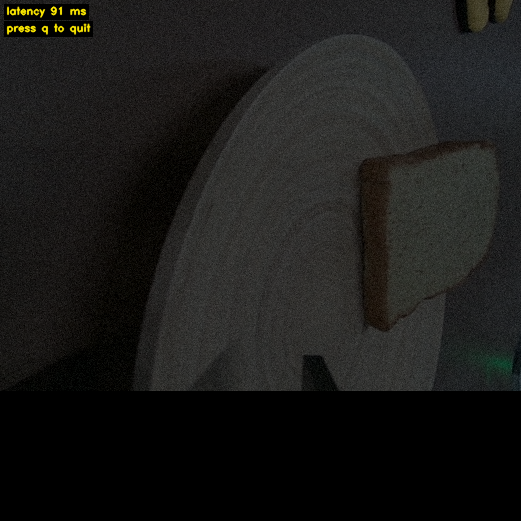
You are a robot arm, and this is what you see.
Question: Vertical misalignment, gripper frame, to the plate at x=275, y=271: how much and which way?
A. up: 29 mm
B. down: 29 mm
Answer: A

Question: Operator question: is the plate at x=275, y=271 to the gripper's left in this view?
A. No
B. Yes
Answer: A

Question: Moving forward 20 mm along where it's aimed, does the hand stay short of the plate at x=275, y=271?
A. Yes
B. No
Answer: A

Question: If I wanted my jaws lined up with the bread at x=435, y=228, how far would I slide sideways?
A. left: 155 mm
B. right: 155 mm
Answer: B

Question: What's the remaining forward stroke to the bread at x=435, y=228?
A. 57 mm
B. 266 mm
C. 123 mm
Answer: C

